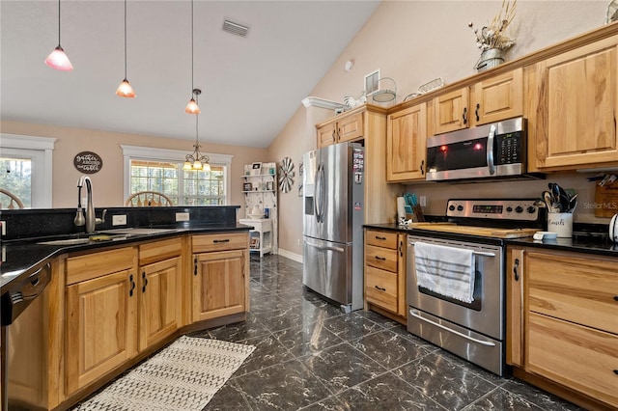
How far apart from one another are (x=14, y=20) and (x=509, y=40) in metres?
4.94

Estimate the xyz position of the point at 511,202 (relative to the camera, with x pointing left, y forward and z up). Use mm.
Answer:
(-1689, 2414, 28)

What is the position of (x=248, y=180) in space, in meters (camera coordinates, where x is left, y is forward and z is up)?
(1.39, 6.65, 0.57)

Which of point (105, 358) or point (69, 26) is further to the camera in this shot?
point (69, 26)

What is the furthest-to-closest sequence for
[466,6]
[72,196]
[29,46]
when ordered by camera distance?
[72,196]
[29,46]
[466,6]

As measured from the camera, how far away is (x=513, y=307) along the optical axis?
1854 millimetres

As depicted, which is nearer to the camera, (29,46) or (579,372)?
(579,372)

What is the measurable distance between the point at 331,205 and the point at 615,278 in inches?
87.2

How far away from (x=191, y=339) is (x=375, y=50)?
4.02 meters

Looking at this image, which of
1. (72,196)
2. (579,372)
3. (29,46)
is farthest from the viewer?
(72,196)

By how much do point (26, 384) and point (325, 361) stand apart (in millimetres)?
1604

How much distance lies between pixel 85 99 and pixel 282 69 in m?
3.02

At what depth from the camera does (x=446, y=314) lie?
2.22 m

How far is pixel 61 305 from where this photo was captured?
1.50 m

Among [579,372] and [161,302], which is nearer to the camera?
[579,372]

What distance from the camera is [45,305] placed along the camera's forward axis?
4.70ft

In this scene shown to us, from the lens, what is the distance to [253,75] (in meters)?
4.59

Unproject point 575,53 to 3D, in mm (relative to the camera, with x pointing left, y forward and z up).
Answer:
(-1671, 1810, 952)

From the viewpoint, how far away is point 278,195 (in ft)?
20.5

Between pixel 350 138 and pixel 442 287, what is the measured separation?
1.85m

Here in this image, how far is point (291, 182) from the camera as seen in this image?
578cm

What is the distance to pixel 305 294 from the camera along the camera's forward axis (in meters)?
3.56

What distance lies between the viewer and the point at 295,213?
5609 millimetres
